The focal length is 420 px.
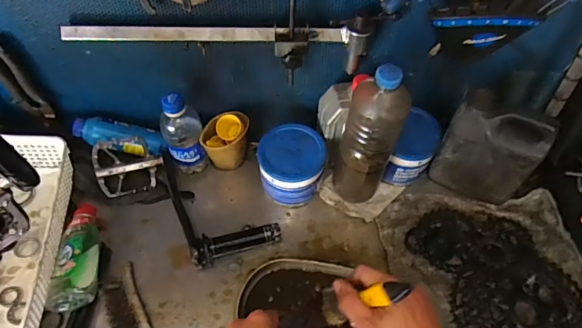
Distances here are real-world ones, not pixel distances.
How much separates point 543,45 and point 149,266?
0.65 m

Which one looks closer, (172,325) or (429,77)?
(172,325)

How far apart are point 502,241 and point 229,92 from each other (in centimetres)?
48.2

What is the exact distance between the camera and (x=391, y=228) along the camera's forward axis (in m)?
0.66

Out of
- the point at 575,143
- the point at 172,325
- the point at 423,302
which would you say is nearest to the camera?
the point at 423,302

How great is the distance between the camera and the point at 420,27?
0.57 m

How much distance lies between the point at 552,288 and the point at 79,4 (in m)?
0.74

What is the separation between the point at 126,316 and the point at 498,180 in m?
0.57

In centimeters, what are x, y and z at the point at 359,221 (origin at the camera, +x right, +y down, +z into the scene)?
(10.9, 9.1, 67.3)

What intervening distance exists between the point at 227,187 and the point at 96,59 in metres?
0.28

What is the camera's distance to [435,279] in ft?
2.04

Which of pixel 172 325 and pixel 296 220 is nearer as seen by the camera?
pixel 172 325

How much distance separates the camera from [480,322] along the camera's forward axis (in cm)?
57.3

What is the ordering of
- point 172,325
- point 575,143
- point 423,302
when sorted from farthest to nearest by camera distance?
point 575,143 → point 172,325 → point 423,302

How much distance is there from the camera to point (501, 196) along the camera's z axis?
666 millimetres

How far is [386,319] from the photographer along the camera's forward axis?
0.42 meters

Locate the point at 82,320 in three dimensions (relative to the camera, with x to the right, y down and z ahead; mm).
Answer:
(-291, 219, 589)

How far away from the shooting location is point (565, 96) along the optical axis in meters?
0.60

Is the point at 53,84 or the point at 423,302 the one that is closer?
the point at 423,302

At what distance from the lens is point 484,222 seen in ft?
2.20

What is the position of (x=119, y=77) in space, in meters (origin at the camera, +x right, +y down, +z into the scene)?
(-0.259, -0.130, 0.639)

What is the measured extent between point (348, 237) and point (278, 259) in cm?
12.3

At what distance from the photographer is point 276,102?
0.68 metres
